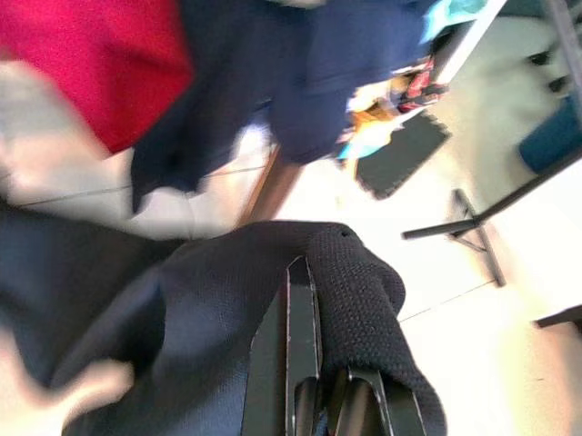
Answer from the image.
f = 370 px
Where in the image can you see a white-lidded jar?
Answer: There isn't a white-lidded jar in this view.
Which one is more in the foreground, the dark blue cloth at 301,82 or the spot at pixel 175,161? Reply in plain English.
Answer: The dark blue cloth at 301,82, by the look of it.
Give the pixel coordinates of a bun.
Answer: I don't see a bun.
Give the pixel coordinates of a dark navy knit garment.
Answer: 208,318
Which object lies further away from the lens, the spot at pixel 431,304 or the red cloth at 101,63? Answer in a sentence.
Answer: The spot at pixel 431,304 is further.
